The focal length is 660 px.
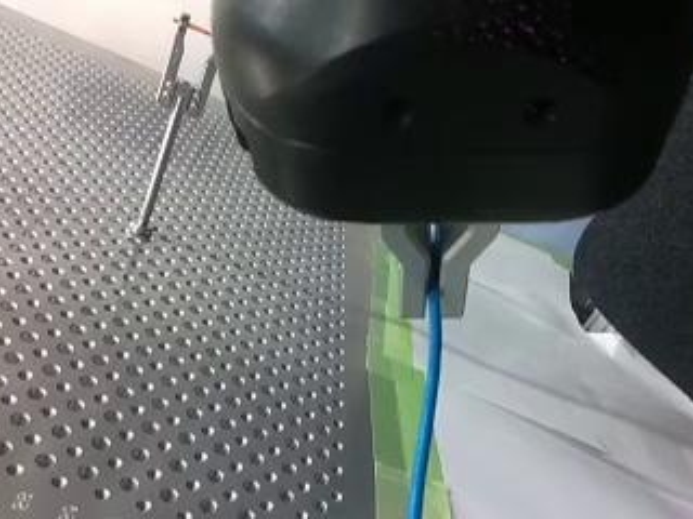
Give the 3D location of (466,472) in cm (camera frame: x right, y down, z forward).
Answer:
(8.1, 14.5, 43.9)

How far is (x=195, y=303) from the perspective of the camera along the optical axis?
47.4cm

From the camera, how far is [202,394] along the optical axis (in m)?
0.404

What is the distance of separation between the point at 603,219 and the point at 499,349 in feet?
1.188

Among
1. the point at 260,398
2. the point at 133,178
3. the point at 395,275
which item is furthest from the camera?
the point at 395,275

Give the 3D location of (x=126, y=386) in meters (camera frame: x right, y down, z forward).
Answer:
(-0.125, 0.072, 0.381)

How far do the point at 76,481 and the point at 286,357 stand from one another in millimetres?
174

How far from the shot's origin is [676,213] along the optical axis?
0.778m

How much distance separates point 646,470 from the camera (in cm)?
54.9

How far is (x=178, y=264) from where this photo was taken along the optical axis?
19.99 inches

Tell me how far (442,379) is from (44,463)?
305 millimetres

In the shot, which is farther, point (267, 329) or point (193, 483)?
point (267, 329)

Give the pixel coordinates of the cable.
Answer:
(425, 411)

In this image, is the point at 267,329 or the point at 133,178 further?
the point at 133,178

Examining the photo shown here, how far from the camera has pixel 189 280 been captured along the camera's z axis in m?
0.496

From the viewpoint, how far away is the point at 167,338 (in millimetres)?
429

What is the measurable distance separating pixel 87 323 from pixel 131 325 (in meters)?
0.026

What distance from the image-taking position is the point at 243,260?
55.3cm
